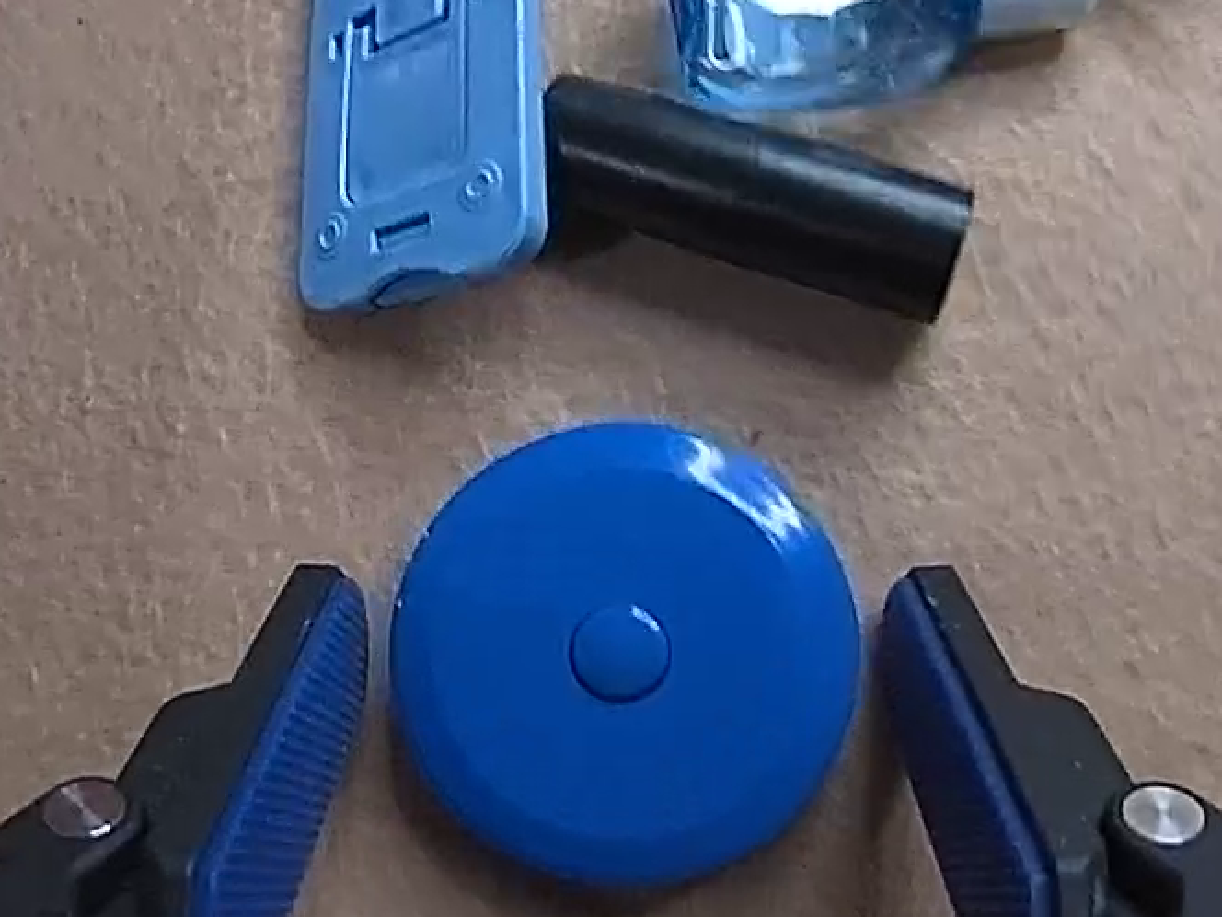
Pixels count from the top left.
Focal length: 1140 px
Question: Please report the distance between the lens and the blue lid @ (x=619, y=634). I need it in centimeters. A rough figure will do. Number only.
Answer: 11

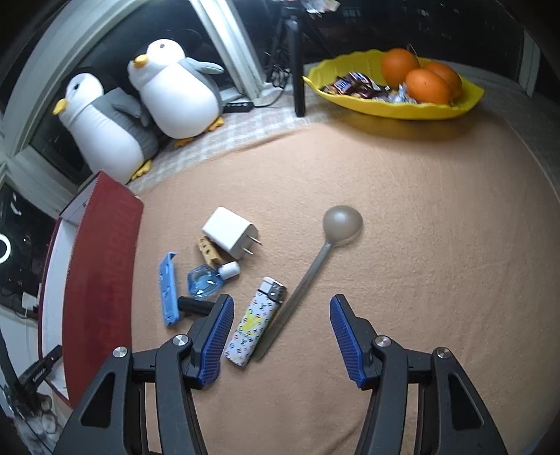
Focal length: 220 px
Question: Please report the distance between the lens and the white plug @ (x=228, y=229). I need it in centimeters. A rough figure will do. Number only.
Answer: 20

